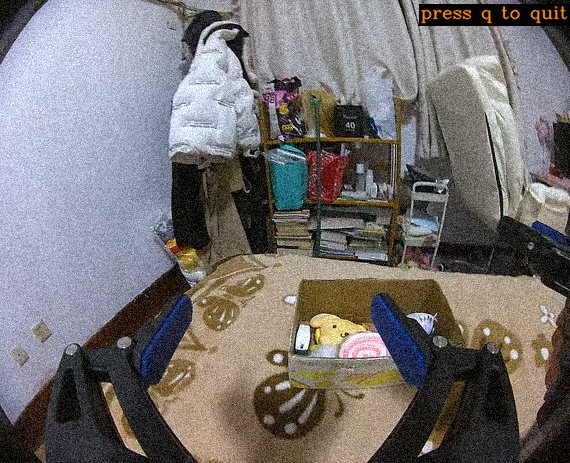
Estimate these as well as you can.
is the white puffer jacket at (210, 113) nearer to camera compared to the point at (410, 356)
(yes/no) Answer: No.
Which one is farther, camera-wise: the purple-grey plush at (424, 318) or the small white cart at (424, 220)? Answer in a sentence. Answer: The small white cart is further away.
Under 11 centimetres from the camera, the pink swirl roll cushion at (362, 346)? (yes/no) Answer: No.
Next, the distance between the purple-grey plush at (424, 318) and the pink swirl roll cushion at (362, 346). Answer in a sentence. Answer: I get 10 centimetres.
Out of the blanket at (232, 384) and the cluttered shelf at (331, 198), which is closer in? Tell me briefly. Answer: Closer: the blanket
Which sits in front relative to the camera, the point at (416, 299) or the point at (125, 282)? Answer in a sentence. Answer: It's the point at (416, 299).
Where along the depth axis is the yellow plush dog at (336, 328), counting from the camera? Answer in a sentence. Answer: That's 32 centimetres.
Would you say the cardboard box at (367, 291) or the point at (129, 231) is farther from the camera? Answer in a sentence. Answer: My answer is the point at (129, 231).
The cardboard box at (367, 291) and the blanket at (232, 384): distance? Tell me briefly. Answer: 27 centimetres
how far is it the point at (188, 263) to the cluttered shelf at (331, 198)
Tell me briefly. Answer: Approximately 86 centimetres.
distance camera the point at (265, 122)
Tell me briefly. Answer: Approximately 101 centimetres.
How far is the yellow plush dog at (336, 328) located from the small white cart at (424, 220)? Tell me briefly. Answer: 91 centimetres
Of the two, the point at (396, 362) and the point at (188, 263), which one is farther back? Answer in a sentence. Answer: The point at (188, 263) is further.
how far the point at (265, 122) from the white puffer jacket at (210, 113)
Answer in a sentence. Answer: The distance is about 34 centimetres.
